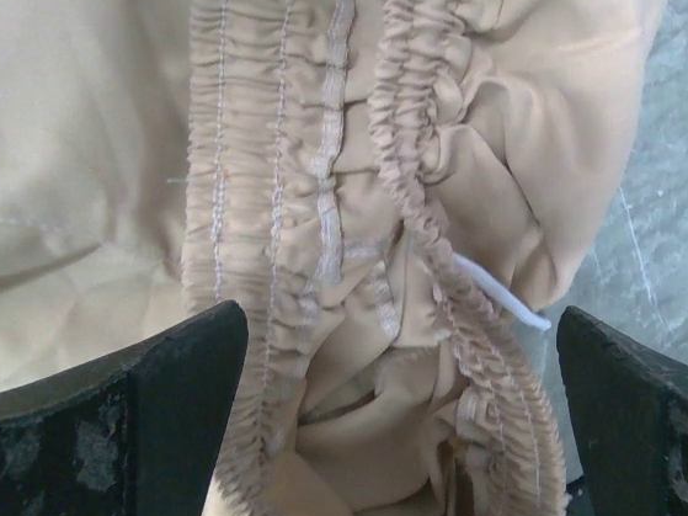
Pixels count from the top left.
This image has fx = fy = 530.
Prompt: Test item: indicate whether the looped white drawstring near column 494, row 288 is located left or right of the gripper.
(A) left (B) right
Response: (B)

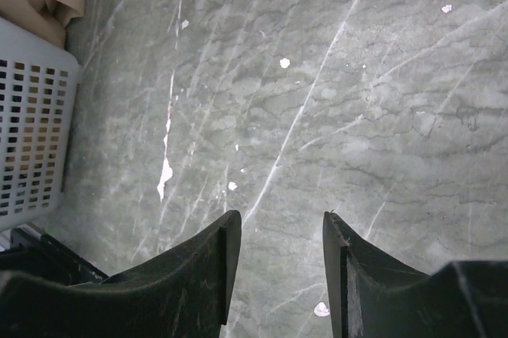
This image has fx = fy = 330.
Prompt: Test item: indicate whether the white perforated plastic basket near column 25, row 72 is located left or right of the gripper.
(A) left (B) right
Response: (A)

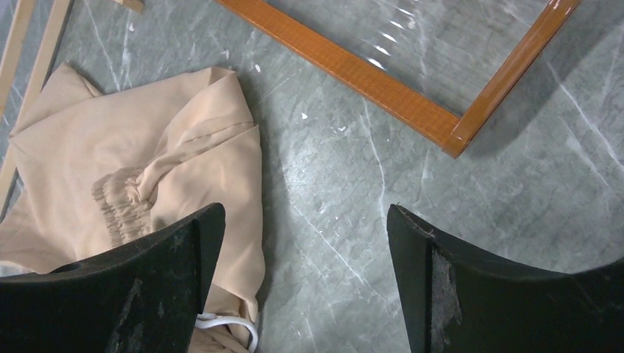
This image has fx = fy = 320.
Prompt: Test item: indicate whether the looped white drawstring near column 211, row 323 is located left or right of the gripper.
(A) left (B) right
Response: (A)

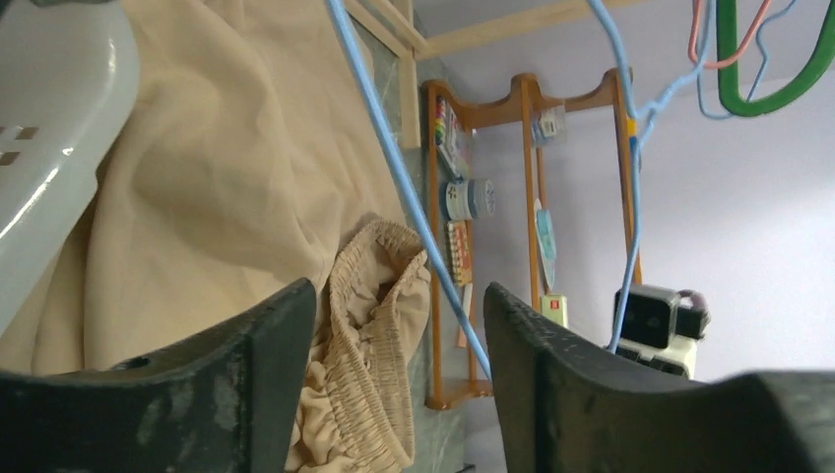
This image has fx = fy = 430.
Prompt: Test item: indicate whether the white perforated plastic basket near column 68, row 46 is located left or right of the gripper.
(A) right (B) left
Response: (B)

